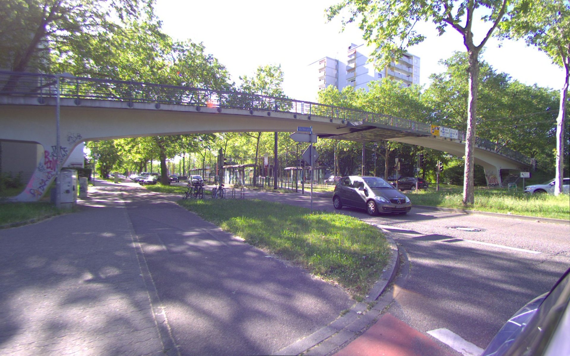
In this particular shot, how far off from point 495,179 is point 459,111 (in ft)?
41.0

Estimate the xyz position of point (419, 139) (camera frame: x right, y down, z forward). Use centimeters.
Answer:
(1436, -352, 3048)

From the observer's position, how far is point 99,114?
577 inches

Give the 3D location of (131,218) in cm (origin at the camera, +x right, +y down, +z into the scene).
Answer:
(-469, 133, 925)

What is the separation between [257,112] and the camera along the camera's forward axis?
1830cm

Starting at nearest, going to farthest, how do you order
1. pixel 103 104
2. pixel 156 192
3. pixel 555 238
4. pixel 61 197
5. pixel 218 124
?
pixel 555 238, pixel 61 197, pixel 103 104, pixel 218 124, pixel 156 192

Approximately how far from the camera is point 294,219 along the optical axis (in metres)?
9.00

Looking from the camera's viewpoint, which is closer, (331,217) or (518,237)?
(518,237)

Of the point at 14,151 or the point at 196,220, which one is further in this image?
the point at 14,151

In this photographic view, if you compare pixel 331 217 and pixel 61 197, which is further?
pixel 61 197

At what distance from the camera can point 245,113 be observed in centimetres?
1787

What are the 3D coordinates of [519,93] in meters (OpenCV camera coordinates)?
(40.50, -13.20, 50.04)

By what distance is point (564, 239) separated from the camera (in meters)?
7.07

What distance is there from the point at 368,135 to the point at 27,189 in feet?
80.6

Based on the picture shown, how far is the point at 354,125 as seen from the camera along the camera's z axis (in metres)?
22.8

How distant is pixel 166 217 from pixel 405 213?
9.23 metres

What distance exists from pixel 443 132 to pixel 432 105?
610 inches

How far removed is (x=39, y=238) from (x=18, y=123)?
9.80m

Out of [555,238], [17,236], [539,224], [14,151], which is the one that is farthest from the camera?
[14,151]

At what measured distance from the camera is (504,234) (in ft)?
25.5

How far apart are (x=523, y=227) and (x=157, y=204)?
13561mm

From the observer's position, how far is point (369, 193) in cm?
1210

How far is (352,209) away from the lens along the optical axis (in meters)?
13.5
